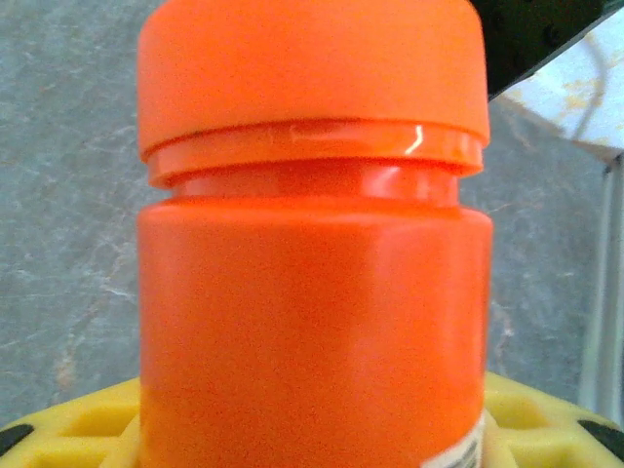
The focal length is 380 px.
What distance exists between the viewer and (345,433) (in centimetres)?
4.8

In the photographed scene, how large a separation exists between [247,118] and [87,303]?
0.928 ft

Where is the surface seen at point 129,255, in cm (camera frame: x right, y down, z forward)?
(-14.1, 1.7, 30.3)

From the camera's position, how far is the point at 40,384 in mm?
246

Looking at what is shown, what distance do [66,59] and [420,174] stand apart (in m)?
0.461

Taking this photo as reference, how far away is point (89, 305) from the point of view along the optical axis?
0.277 m

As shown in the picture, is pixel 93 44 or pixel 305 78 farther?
pixel 93 44

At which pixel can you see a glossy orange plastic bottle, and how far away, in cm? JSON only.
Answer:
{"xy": [312, 322], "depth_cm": 4.7}

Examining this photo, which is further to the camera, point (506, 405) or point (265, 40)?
point (506, 405)

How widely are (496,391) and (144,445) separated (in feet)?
0.199

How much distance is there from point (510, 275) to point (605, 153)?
1.154 ft

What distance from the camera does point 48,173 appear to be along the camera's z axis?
0.322 m

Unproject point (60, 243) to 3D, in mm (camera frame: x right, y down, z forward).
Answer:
(-191, 7, 295)

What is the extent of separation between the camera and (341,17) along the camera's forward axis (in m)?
0.045

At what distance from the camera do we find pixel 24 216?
0.978 feet

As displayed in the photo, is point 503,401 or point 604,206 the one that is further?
point 604,206

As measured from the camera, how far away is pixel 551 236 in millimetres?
428

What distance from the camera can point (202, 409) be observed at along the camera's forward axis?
0.051 metres
